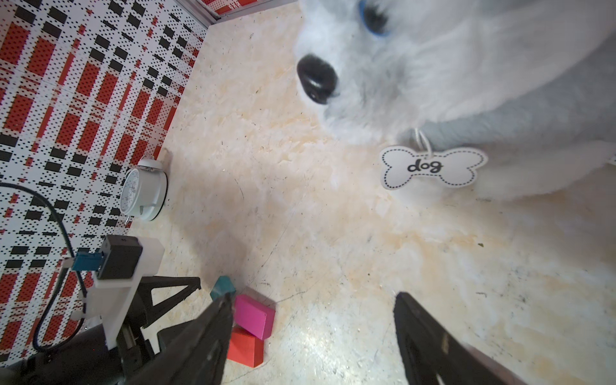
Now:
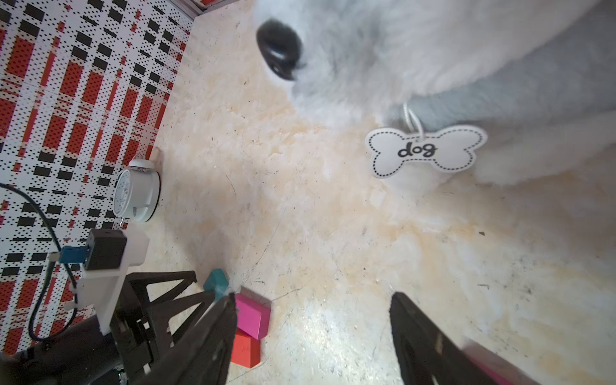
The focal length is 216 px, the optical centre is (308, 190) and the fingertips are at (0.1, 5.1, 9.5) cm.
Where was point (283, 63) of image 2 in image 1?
[320, 91]
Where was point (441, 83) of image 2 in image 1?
[451, 114]
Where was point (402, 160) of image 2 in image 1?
[411, 174]
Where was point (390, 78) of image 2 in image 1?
[409, 109]
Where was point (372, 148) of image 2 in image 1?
[384, 162]
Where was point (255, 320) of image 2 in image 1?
[260, 321]
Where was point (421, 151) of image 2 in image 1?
[428, 167]
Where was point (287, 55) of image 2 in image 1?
[324, 85]
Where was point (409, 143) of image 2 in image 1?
[418, 160]
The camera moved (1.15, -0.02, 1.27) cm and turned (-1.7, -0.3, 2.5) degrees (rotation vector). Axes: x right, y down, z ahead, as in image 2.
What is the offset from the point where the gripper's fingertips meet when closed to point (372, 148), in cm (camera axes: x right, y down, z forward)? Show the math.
Same point in image 1: (384, 162)
Lens distortion: small
Without the rotation = (384, 162) rotated by (1.7, 0.3, -2.5) degrees = (384, 152)
Shift in x = 384 − 372 = 12 px
Pixels from centre = 384 − 308 = 76 px
Depth = (focal length × move right − pixels from centre × move ahead) ÷ shift = (216 × 1.15 − 76 × 1.27) ÷ 12 = (248.4 − 96.52) ÷ 12 = 151.88 ÷ 12 = 12.7 cm
Right of the camera ≈ 3.7 cm
Down from the camera ≈ -2.3 cm
Offset = (right, down, depth) − fingertips = (3.7, -2.3, 12.7) − (0.1, 5.1, 9.5) = (3.6, -7.4, 3.2) cm
Is that point where the fingertips would close? no
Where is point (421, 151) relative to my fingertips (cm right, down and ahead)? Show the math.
Same point in image 1: (428, 167)
Lens distortion: small
Without the rotation = (428, 167) rotated by (1.7, 0.3, -2.5) degrees = (429, 155)
Shift in x = 429 − 421 = 8 px, too small to triangulate
Estimated depth ≈ 12.1 cm
Right of the camera ≈ 6.3 cm
Down from the camera ≈ -2.0 cm
Offset = (right, down, depth) − fingertips = (6.3, -2.0, 12.1) − (0.1, 5.1, 9.5) = (6.2, -7.1, 2.6) cm
Is that point where the fingertips would close? no
